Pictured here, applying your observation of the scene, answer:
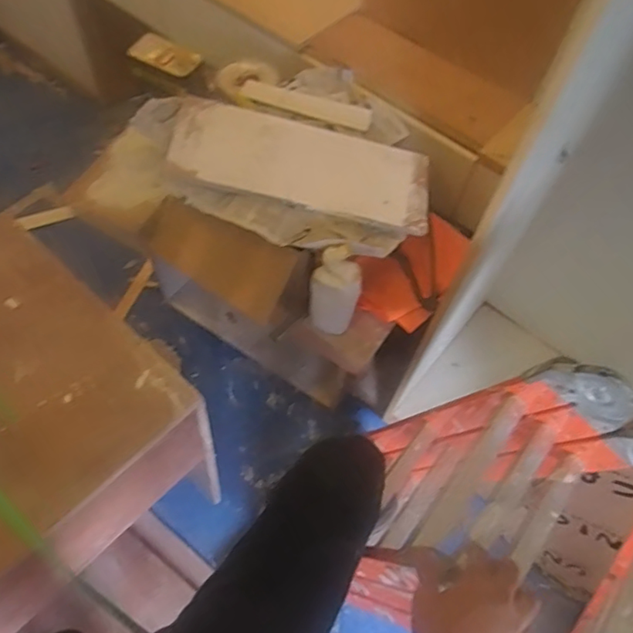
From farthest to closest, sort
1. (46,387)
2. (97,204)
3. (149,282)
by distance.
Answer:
(149,282) → (97,204) → (46,387)

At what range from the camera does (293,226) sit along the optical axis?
42.00 inches

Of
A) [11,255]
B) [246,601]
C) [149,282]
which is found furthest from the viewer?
[149,282]

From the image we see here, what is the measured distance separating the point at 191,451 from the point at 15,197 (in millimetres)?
1653

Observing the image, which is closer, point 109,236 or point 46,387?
point 46,387

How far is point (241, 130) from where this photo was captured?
3.631 ft

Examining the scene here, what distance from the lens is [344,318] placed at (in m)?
1.163

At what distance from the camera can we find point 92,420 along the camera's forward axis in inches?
37.14

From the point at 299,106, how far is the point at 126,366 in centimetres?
71.8

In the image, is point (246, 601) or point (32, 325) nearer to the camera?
point (246, 601)

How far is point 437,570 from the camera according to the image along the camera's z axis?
21.99 inches

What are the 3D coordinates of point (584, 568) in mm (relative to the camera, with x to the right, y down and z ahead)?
(723, 680, 1463)

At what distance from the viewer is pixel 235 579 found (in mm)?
619

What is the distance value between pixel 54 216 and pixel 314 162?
1.420 metres

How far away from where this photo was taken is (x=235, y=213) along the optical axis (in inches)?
41.20

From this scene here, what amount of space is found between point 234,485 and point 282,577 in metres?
1.103

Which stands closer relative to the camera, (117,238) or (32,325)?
(32,325)

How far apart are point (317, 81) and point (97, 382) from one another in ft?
2.801

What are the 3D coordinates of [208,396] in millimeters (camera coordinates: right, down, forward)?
(-353, 262, 1777)

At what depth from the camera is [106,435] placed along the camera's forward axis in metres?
0.934

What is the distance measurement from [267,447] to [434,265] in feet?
2.738

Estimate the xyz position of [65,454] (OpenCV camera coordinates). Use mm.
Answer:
(-421, 231, 909)

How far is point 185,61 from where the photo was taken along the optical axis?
4.080 ft
